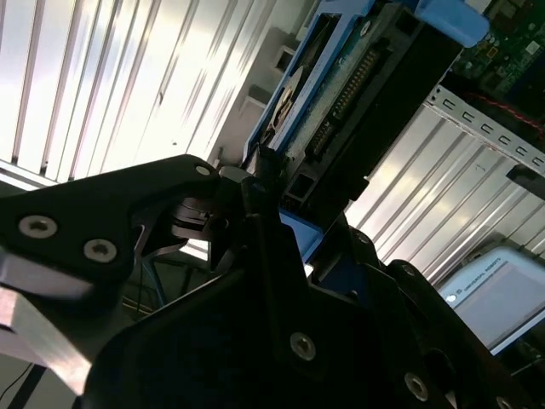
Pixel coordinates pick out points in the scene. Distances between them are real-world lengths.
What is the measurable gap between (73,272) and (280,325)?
1.66 inches

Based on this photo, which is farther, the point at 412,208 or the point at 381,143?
the point at 412,208

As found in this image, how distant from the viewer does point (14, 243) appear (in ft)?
0.209

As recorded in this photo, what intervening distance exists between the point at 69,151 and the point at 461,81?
1.651 ft

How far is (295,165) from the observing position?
0.419 ft

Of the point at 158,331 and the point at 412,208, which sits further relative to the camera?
the point at 412,208

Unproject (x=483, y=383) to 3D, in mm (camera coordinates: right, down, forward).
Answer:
(54, 46, 84)

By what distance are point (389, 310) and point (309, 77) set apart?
10.8 cm

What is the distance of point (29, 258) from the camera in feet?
0.206

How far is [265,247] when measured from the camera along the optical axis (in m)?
0.090

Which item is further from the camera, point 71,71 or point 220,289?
point 71,71

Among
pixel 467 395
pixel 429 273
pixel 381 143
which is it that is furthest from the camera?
pixel 429 273

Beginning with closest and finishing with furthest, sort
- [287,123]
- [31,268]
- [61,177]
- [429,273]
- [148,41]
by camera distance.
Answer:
[31,268], [287,123], [148,41], [61,177], [429,273]

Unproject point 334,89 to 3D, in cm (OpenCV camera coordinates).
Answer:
(2.3, -4.0, 12.1)

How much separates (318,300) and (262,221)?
2.8 cm

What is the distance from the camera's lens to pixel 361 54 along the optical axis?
11.0cm

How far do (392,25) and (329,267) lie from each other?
0.273 ft

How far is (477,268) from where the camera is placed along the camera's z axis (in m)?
0.558

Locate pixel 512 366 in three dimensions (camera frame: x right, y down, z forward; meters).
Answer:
(1.380, 0.943, 1.909)

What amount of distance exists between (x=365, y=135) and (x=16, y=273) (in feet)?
0.339

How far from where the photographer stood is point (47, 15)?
1.311ft

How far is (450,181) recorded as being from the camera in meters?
0.518

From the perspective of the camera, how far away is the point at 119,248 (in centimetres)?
7.3
